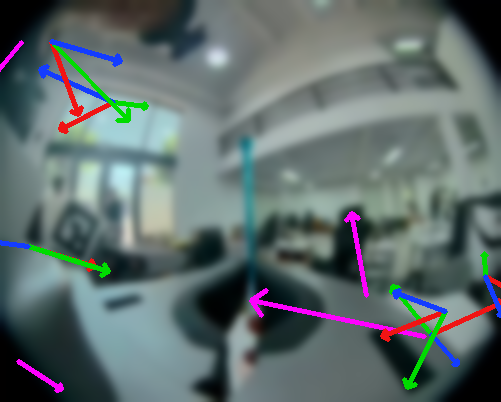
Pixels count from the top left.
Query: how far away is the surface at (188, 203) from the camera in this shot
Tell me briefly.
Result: About 10 ft from the camera.
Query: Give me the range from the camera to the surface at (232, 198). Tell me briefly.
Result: Depth: 13 ft.
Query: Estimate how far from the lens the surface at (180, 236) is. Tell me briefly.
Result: Somewhere near 9 ft.
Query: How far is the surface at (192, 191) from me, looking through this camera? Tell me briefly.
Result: Estimated at 10 ft.
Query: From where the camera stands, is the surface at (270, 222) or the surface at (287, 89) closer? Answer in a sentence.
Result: That would be the surface at (287, 89).
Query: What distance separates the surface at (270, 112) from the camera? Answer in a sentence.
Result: The depth is 8 ft.
